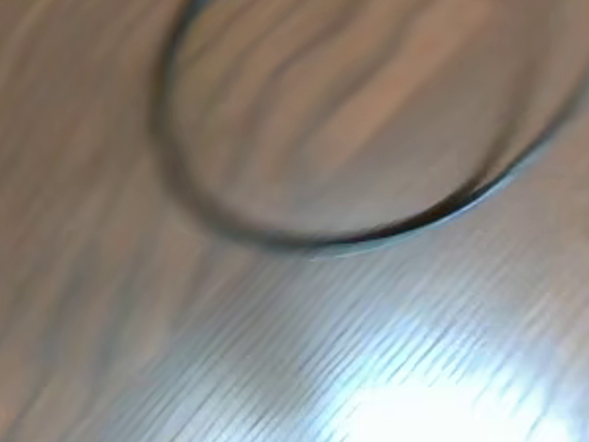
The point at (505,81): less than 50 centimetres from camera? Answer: Yep
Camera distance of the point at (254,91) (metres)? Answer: Approx. 0.239 metres
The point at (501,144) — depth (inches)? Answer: Approx. 10.1 inches
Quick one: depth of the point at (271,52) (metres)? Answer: Approx. 0.236 metres
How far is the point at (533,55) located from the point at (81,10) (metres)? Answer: Approx. 0.172 metres
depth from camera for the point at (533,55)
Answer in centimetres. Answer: Approx. 24.8 centimetres
